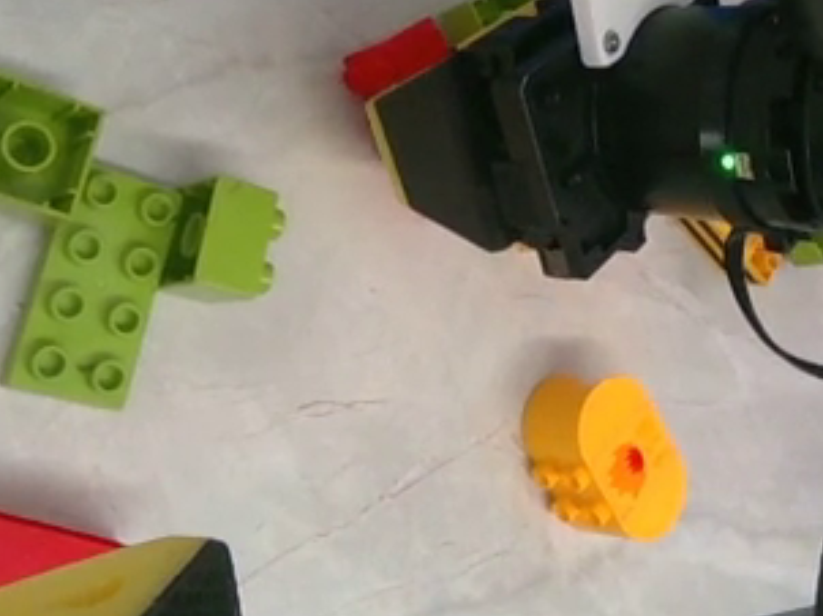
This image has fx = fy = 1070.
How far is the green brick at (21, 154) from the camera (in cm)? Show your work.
Real size ≈ 3.2 cm
Edge pixels: (4, 205), (45, 90)
Size in pixels = √((45 - 4)² + (205 - 90)²) = 122 px
Depth = focal length × real size / size in pixels = 1070 × 3.2 / 122 = 28.1 cm
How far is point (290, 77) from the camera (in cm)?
34.9
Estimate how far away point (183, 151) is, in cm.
32.3
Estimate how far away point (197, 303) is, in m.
0.319
